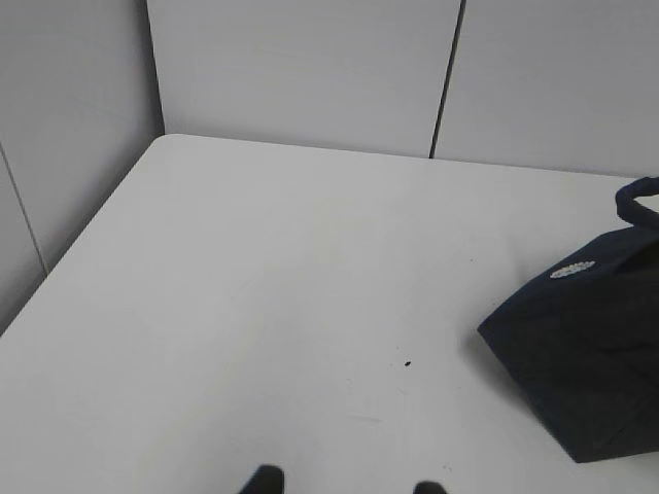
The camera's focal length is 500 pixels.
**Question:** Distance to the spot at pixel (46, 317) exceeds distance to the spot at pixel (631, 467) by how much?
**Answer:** about 7.2 centimetres

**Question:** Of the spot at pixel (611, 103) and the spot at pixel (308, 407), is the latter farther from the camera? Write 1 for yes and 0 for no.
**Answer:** 0

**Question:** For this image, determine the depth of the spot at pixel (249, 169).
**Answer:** about 60.7 centimetres

